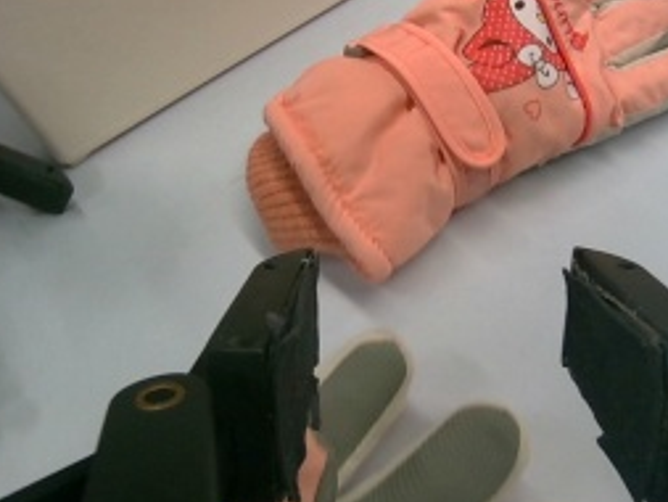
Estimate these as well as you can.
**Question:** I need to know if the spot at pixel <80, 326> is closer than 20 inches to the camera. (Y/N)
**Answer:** Y

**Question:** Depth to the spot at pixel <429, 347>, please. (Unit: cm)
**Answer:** ~19.6 centimetres

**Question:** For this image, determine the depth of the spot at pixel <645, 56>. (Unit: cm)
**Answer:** ~22.4 centimetres

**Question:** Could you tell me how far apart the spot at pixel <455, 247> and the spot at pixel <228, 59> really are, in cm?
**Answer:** ~15.4 centimetres

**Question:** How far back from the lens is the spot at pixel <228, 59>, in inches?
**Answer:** ~11.4 inches

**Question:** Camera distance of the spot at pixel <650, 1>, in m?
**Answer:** ~0.230 metres

